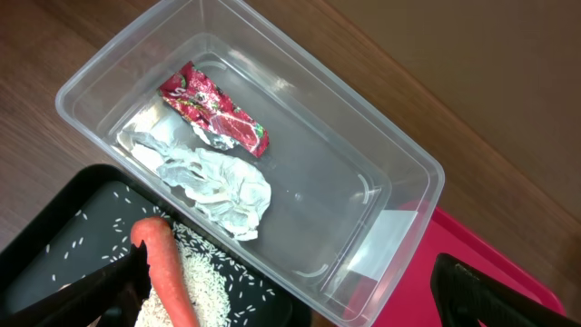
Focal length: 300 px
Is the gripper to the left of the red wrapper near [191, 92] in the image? nope
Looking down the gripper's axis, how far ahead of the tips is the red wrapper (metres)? ~0.276 metres
